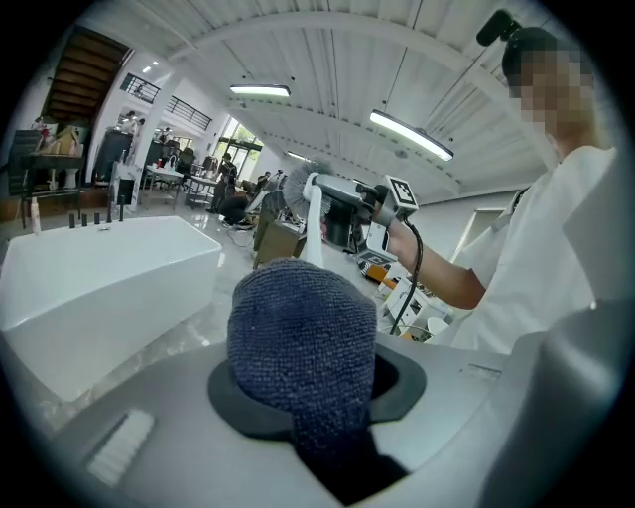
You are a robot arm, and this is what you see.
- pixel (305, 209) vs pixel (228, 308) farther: pixel (228, 308)
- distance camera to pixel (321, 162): 21.9 centimeters
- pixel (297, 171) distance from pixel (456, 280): 37.8 centimeters
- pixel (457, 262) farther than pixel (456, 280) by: 192.9 centimeters
